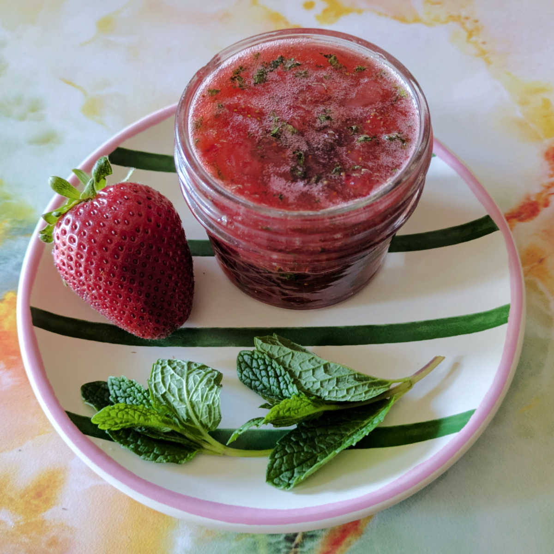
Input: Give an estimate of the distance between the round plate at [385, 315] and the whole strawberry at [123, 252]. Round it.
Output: 8 centimetres
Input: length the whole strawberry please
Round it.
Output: 6 centimetres
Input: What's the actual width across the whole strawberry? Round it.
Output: 4 centimetres
